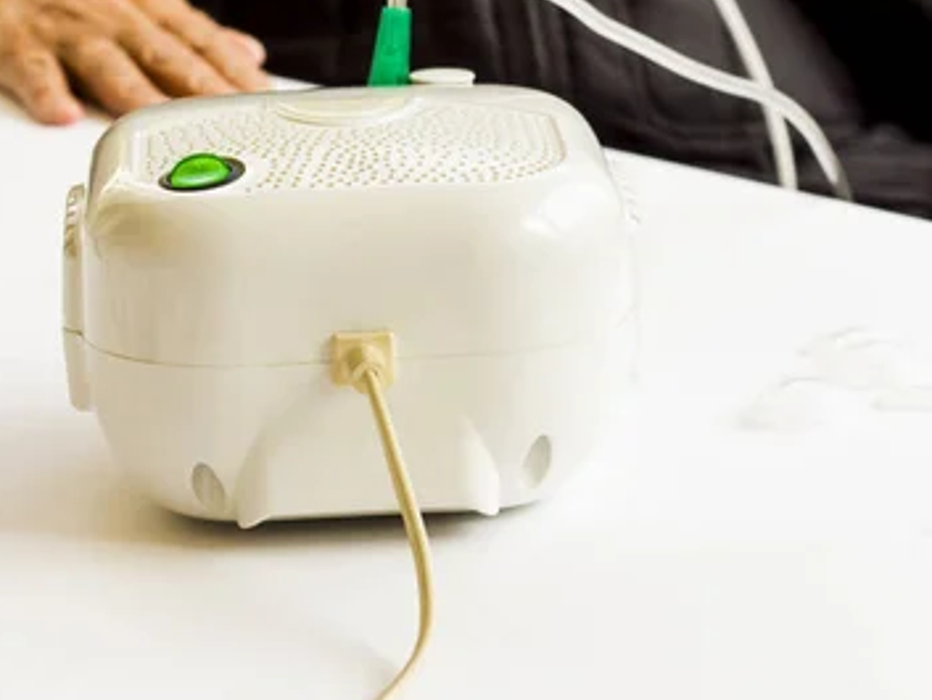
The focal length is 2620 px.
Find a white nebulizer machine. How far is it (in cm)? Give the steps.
Pixel: (328, 260)
Edge pixels: (64, 313), (629, 281)
Span in pixels = sqrt((629 - 64)**2 + (313 - 281)**2) = 566 px
Real span ~ 17.0 cm
Depth = focal length * real span / span in pixels = 2620 * 17.0 / 566 = 78.7 cm
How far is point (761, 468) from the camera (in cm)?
84.3
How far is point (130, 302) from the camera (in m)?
0.79
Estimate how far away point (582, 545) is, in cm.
80.5
